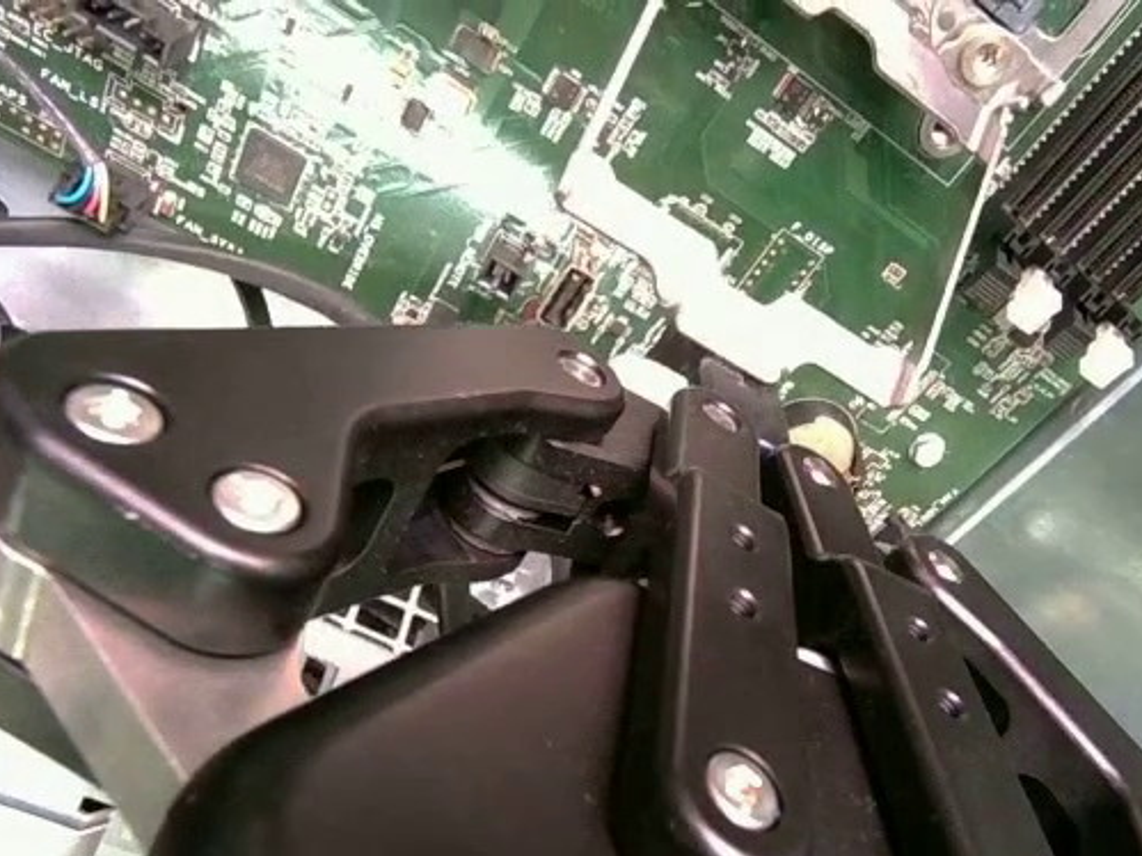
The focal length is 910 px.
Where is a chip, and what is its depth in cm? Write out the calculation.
Location: (268, 165)
Edge pixels: (256, 192), (283, 139)
Apparent size = √((283 − 256)² + (192 − 139)²) = 59 px
Real size ≈ 1.1 cm
Depth = focal length × real size / apparent size = 910 × 1.1 / 59 = 17.0 cm
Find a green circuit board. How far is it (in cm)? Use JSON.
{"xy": [374, 147], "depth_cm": 16.6}
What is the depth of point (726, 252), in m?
0.178
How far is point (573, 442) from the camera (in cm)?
11.9
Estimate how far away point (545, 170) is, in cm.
16.8
